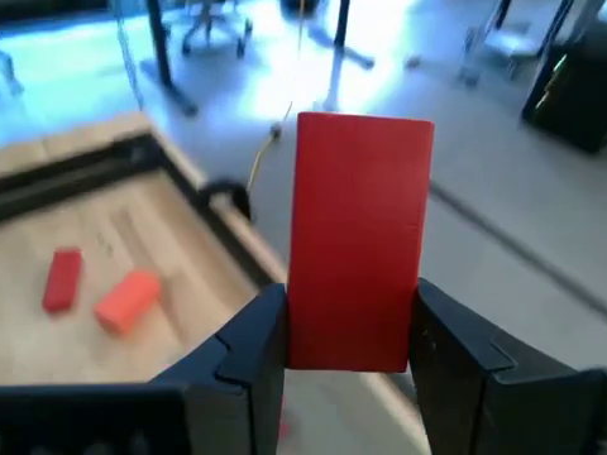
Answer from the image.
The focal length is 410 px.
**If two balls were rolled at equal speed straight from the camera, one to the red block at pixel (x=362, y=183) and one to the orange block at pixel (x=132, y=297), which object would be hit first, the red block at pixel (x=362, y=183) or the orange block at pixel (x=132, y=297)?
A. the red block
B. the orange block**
A. the red block

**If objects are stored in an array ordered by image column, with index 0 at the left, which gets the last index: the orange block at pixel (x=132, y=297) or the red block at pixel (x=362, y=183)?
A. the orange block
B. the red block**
B. the red block

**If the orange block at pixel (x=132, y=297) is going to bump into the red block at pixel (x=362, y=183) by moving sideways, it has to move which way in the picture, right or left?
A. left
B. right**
B. right

